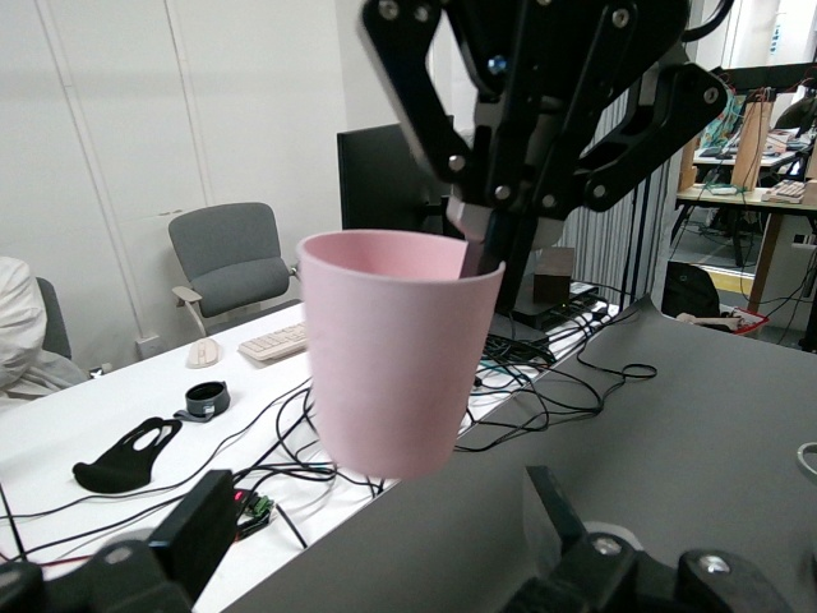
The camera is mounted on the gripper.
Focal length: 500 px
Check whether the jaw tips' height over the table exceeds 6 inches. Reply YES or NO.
YES
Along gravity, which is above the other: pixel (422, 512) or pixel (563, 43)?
pixel (563, 43)
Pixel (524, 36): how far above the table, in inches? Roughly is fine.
20
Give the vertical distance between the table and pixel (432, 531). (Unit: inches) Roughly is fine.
0
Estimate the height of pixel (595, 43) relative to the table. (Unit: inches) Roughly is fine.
20
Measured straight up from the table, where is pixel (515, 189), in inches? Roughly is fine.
18
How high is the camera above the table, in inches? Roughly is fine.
20
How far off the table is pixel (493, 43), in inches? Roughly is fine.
20
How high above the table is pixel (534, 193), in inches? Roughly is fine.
18
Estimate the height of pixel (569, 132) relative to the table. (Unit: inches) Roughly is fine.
19
